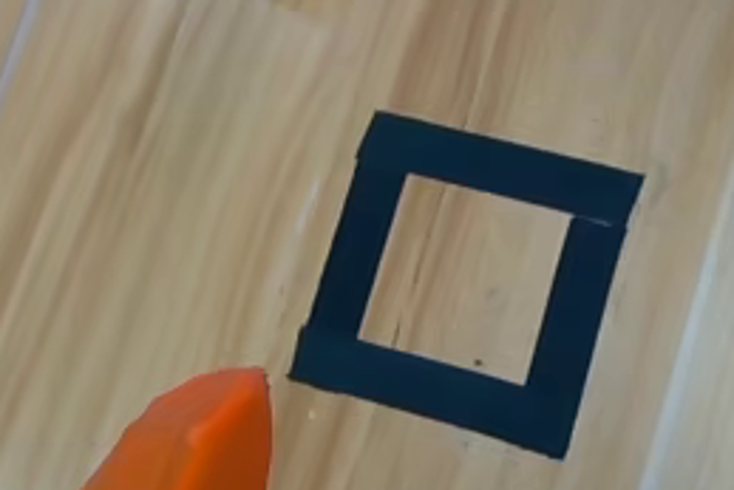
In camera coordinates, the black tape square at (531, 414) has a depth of 38.0 centimeters.
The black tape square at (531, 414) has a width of 10.1 centimeters.
